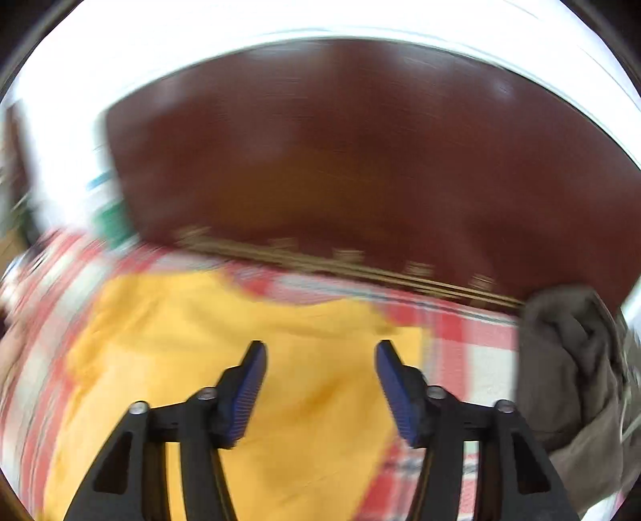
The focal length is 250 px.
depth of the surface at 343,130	7.8 in.
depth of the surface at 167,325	9.7 in.
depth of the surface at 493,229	8.4 in.
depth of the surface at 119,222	13.5 in.
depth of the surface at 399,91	6.3 in.
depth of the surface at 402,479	5.7 in.
